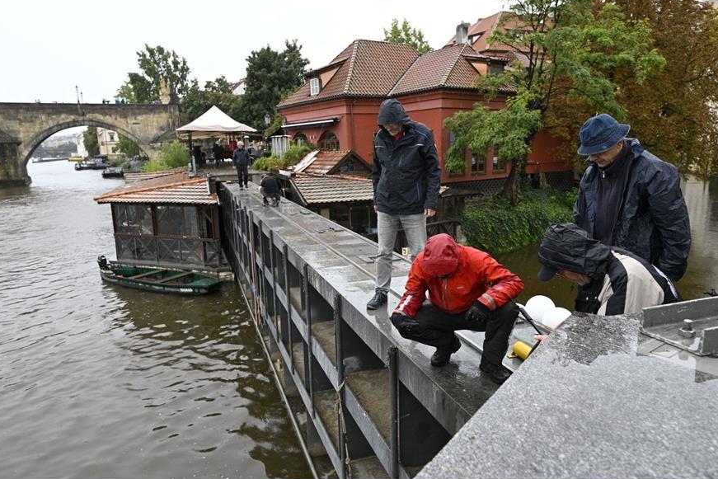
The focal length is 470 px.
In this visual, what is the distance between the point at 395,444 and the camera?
4.69 metres

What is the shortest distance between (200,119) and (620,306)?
2160 cm

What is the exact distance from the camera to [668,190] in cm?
329

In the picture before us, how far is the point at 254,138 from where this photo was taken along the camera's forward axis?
3571 cm

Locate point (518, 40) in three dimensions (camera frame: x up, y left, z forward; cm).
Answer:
(809, -646, 1876)

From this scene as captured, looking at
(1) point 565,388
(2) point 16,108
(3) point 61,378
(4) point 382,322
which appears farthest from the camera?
(2) point 16,108

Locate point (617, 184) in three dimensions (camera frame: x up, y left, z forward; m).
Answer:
(0.42, -1.93, 3.52)

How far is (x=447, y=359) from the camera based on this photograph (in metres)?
3.87

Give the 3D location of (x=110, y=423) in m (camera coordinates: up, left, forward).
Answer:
(-4.10, 5.56, 10.55)

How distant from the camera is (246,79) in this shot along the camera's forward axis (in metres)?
38.2

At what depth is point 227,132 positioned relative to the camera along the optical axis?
21702 millimetres

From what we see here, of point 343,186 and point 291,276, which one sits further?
point 343,186

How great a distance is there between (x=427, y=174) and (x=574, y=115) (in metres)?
19.4

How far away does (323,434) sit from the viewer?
24.9 ft

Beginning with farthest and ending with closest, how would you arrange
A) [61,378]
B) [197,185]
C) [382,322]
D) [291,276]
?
[197,185] > [61,378] > [291,276] > [382,322]

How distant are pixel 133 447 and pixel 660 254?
403 inches

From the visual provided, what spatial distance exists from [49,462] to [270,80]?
32.4m

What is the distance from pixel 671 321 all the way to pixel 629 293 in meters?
0.27

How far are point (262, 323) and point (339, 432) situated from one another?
7.96 metres

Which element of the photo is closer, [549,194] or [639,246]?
[639,246]

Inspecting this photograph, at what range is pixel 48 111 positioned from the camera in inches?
1882

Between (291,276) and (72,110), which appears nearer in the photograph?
(291,276)

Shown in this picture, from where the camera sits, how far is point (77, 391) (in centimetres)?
1184
